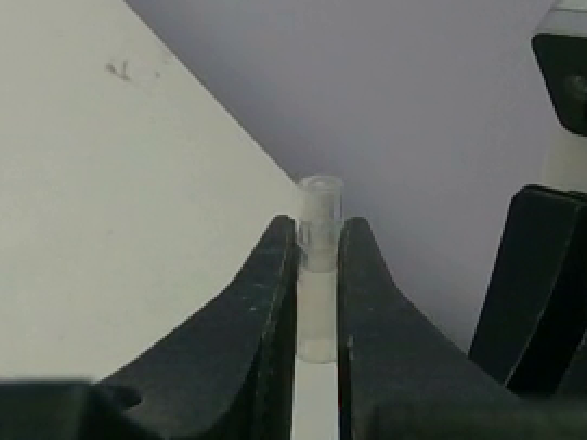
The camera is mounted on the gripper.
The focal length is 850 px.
The depth gap between the spot at pixel (57, 430) and the farther spot at pixel (414, 154) is 781 millimeters.
Looking through the camera, the spot at pixel (61, 204) is about 613 millimeters away.
The estimated depth of the spot at pixel (520, 261) from the camera is 231 millimeters.
In this image, the depth of the spot at pixel (425, 211) is roughly 827 millimeters.
The depth of the spot at pixel (24, 213) is 587 millimeters.
The direct distance between the spot at pixel (24, 213) and the spot at pixel (425, 211) works out to 393 millimeters.
Along the camera's viewing axis, the spot at pixel (568, 191) is 241 millimeters out.
